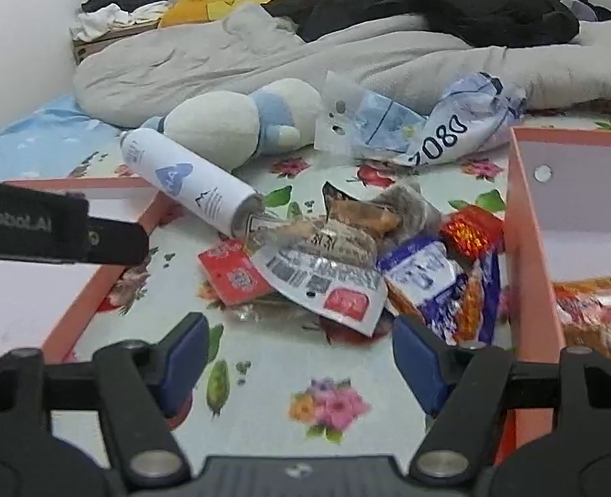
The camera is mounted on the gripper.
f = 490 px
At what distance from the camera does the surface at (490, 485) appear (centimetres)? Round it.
around 5 cm
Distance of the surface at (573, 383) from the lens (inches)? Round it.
around 3 in
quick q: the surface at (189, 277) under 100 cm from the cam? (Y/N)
Y
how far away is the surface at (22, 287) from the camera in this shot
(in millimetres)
around 494 mm
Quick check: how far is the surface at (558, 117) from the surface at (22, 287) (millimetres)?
around 812 mm
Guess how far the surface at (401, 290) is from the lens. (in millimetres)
around 415 mm
